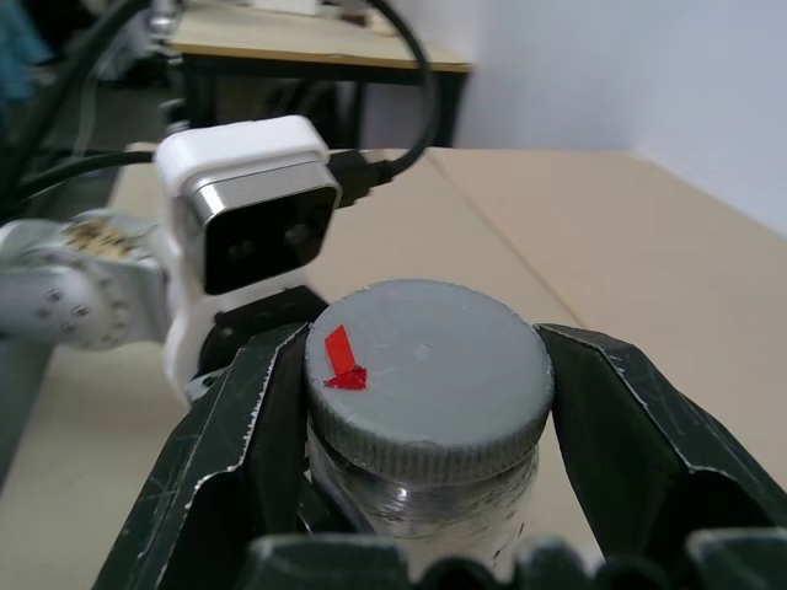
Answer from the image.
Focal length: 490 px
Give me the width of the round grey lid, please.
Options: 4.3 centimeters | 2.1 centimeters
4.3 centimeters
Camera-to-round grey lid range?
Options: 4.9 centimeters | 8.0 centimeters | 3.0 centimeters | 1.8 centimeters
8.0 centimeters
